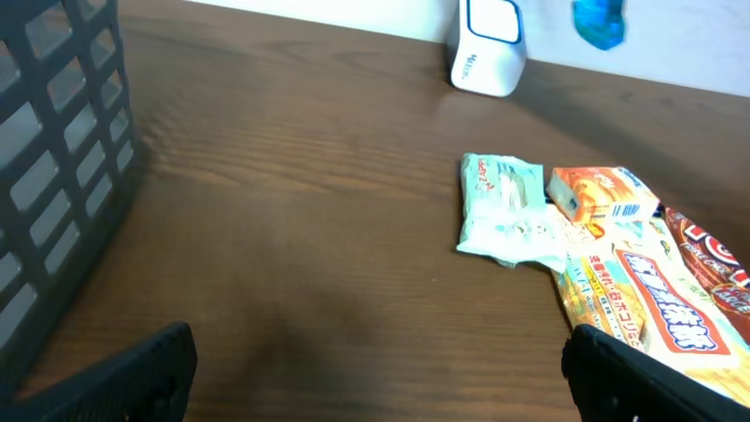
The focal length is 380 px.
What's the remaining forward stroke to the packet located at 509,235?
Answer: around 18.4 centimeters
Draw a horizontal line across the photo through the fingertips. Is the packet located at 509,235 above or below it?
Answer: above
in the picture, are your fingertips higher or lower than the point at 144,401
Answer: higher
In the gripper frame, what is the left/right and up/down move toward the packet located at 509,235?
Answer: right by 10.2 centimeters and down by 7.2 centimeters
